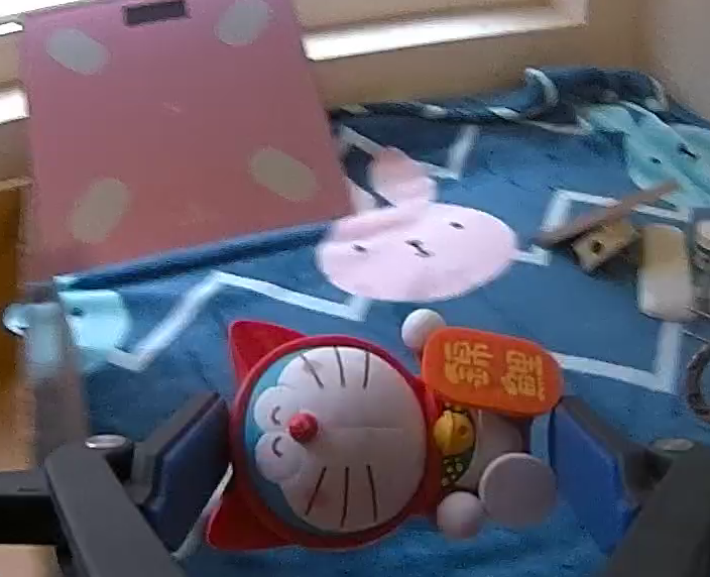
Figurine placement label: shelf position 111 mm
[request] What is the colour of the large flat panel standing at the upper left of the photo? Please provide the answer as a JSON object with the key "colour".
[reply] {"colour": "pink"}
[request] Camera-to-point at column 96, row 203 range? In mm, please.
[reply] 584
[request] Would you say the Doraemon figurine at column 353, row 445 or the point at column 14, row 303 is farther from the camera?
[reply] point at column 14, row 303
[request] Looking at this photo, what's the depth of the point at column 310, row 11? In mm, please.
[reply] 737
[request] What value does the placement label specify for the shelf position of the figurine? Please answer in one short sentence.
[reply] The label specifies a shelf position of 111 mm.
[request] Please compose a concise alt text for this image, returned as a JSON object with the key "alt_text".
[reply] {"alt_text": "A cat-like figurine lying between the jaws of a gripper, with assorted items in the background."}
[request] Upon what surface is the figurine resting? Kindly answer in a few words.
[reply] A patterned fabric covering.
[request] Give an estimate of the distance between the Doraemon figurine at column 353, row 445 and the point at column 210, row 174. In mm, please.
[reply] 501
